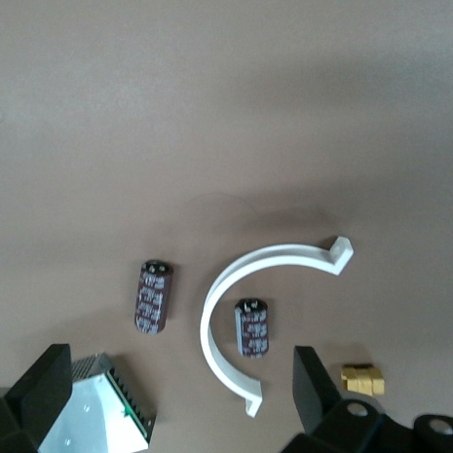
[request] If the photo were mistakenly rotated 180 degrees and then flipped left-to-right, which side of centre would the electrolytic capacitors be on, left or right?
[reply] left
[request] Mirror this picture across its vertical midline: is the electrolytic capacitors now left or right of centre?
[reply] right
